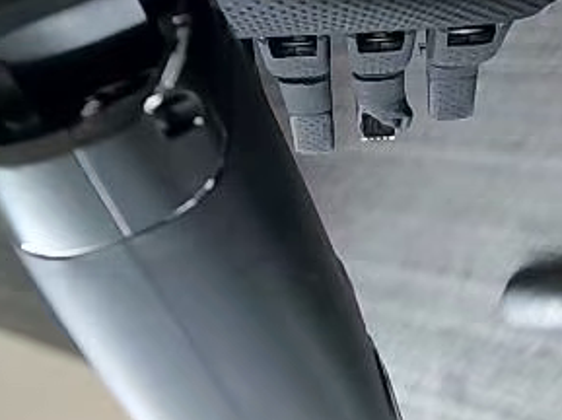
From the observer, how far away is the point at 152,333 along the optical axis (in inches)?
2.94

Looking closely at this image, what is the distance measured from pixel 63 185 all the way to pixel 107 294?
16 mm

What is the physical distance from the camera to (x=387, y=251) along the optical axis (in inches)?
29.69

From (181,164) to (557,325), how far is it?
0.67 meters

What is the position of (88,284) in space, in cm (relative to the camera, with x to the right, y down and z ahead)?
(-2.2, 0.9, 7.1)

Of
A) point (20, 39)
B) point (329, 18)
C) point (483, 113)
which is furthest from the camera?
point (483, 113)

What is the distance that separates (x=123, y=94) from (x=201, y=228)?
0.02 m

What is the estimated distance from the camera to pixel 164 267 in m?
0.07

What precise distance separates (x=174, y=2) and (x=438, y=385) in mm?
768

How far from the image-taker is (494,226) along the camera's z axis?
2.211 ft

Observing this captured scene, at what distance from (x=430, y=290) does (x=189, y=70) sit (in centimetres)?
70.9

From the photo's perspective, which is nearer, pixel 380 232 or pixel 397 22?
pixel 397 22

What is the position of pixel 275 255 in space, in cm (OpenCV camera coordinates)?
(-0.1, 0.6, 7.7)

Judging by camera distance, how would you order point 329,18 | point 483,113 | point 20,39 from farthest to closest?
point 483,113 > point 329,18 > point 20,39

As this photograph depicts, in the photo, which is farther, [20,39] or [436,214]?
[436,214]

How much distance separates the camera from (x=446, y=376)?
2.452ft

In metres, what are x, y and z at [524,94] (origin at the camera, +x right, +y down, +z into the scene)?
(0.267, -0.127, 0.627)

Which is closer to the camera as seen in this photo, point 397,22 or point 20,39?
point 20,39

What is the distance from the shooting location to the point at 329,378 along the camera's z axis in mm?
89

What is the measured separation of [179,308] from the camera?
0.07m

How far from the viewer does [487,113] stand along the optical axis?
652mm

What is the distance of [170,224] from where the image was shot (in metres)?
0.07
